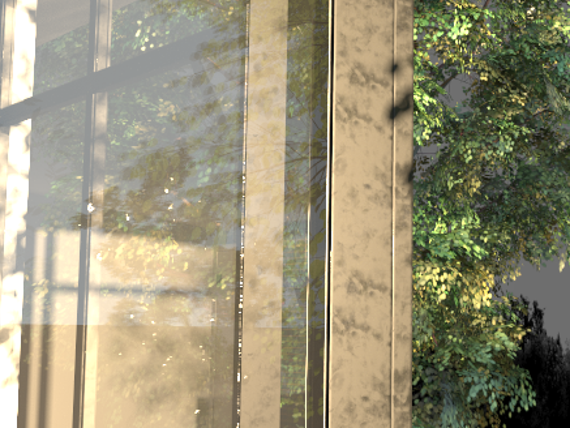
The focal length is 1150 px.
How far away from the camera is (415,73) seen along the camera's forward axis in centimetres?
905

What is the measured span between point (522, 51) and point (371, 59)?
936 centimetres

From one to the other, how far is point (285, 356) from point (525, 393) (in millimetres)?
7323

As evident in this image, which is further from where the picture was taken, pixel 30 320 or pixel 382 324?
pixel 382 324

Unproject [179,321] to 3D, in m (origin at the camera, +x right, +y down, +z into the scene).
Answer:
(-0.18, 0.18, 1.98)

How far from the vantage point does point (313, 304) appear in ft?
7.04

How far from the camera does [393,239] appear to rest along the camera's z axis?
2255 millimetres

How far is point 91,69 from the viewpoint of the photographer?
1923mm

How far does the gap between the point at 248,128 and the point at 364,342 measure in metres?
0.47

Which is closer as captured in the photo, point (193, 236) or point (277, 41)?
point (193, 236)

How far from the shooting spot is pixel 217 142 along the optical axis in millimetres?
2052

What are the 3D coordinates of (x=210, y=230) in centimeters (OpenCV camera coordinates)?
(-13, 3, 203)

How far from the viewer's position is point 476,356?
904 cm

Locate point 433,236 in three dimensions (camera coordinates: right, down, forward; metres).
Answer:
(1.22, 0.19, 9.39)

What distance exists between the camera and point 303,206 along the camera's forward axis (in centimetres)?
215

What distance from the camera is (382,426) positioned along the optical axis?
221cm

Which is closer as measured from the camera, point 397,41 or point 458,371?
point 397,41

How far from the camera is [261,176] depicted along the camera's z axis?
2.10 meters

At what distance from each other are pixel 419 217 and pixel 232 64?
27.4 feet

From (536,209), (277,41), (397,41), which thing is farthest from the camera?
(536,209)

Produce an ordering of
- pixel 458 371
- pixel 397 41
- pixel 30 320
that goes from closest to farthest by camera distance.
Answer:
pixel 30 320 < pixel 397 41 < pixel 458 371

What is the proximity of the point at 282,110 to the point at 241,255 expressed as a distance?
0.93 ft

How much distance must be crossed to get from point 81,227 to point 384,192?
638 mm
